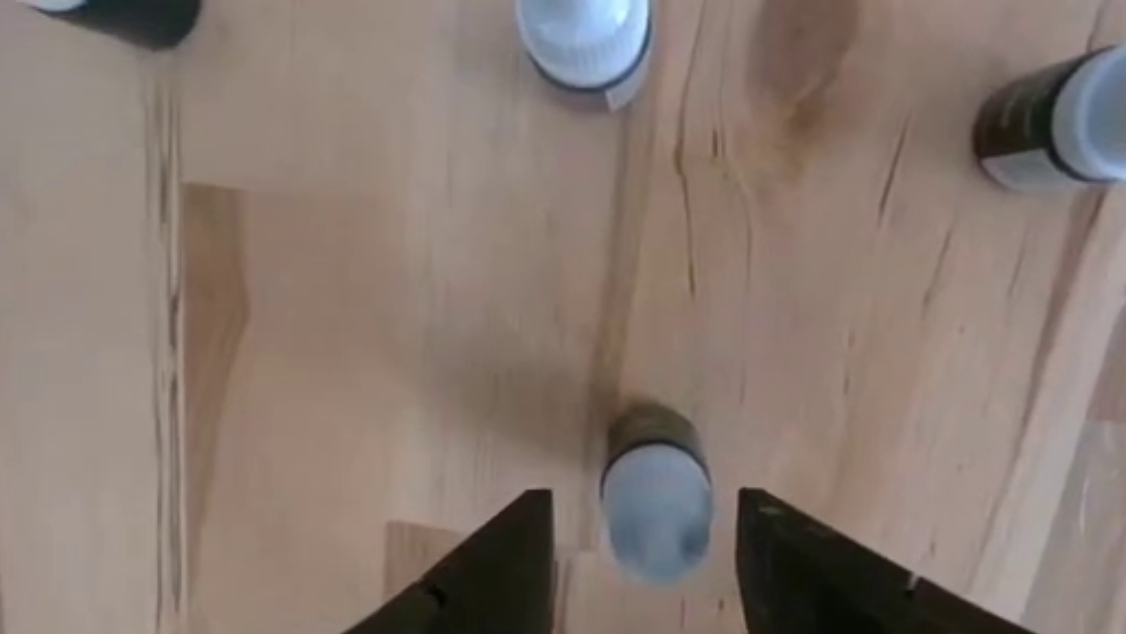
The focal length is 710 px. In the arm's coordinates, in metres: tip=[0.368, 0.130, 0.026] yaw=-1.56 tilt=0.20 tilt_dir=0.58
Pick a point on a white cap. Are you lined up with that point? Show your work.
White cap: at (659, 525)
Going straight down, the gripper lands at: (653, 516)
Gap right in the picture ≈ 0.001 m
Gap up in the picture ≈ 0.002 m
Picture right, in the arm's axes = (cos(yaw), sin(yaw)) = (cos(-1.56), sin(-1.56)) = (0.011, -1.000)
Picture up, in the arm's axes = (-sin(yaw), cos(yaw)) = (1.000, 0.011)
Move = gap right × picture right + gap up × picture up = 0.001 × (0.011, -1.000) + 0.002 × (1.000, 0.011) = (0.002, -0.001) m
Target = tip + move = (0.368, 0.130) + (0.002, -0.001) = (0.370, 0.129) m
Length of the move = √(0.002² + (-0.001)²) = 0.002 m
Lined up (within 0.02 m)? 0.002 < 0.02, so yes
